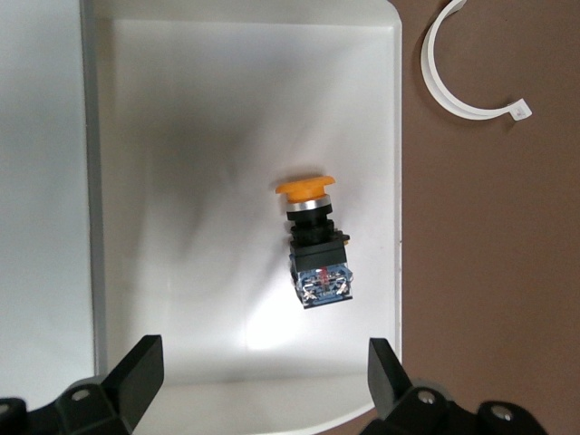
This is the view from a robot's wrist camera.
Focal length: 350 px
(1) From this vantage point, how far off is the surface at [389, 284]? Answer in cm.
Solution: 25.4
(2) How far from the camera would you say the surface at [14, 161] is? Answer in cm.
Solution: 19.8
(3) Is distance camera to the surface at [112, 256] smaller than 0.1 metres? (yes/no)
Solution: no
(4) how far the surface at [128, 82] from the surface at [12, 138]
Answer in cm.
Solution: 7.6
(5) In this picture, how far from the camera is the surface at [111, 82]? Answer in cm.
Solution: 23.0
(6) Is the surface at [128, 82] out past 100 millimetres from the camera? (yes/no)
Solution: yes
